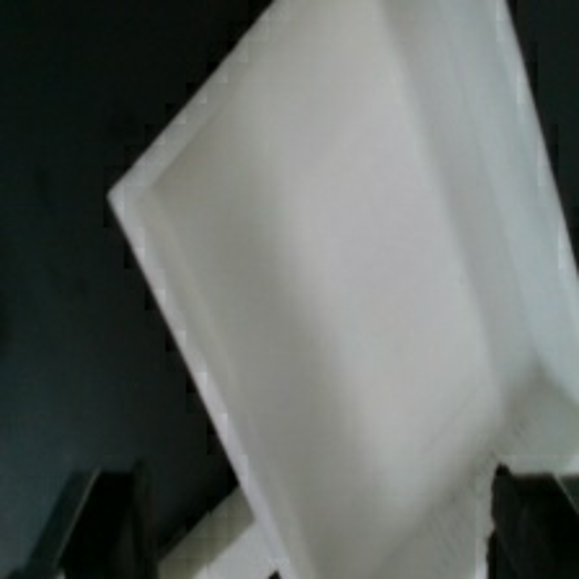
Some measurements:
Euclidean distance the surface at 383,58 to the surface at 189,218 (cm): 11
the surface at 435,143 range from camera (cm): 22
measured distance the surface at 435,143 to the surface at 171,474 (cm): 18
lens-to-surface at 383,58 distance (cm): 21
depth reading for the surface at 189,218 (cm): 21
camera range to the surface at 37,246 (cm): 21
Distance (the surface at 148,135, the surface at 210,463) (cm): 11
